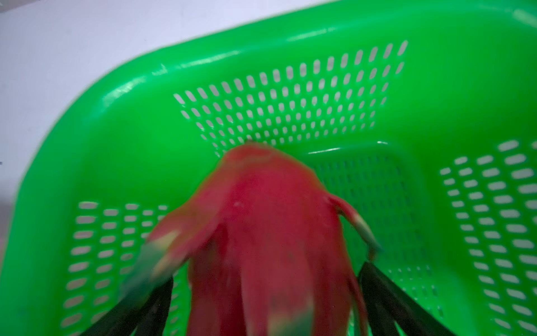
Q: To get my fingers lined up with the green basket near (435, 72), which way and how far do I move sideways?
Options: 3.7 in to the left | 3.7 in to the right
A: 3.7 in to the right
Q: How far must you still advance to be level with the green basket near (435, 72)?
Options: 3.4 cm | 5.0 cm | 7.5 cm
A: 5.0 cm
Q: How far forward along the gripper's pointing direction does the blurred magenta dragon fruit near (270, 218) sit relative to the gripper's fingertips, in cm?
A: 0.6 cm
